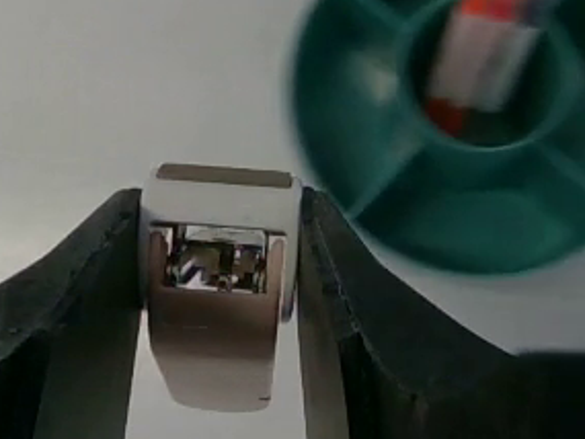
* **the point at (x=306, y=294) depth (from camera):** 0.135 metres.
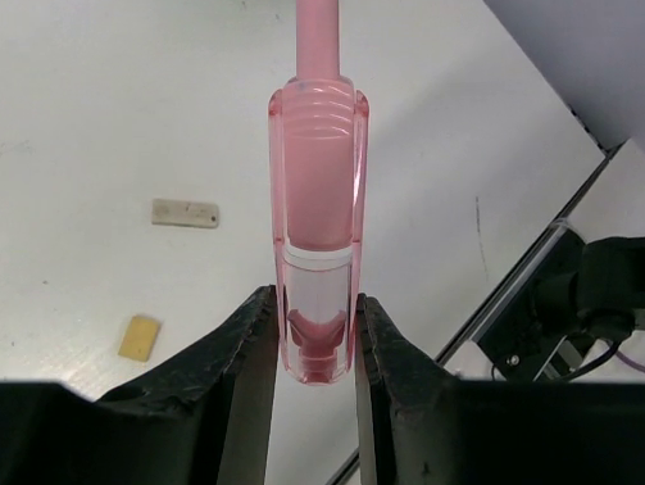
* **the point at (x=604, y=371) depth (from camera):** 0.558 metres.
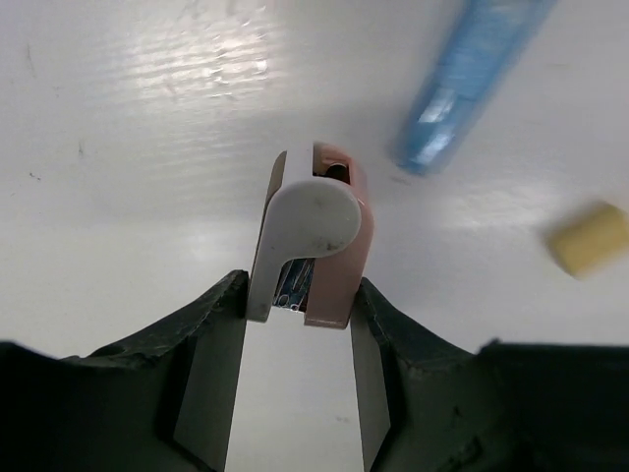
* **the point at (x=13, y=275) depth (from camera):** 0.197 metres.
